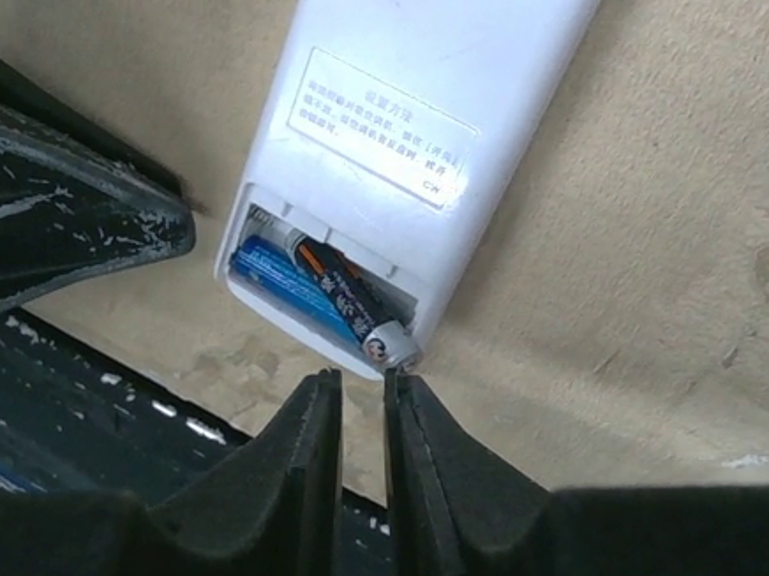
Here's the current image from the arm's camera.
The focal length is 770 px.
Input: How far is the blue battery @ (263, 263) from the end effector fingertips?
1: 5 centimetres
2: 3 centimetres
Output: 1
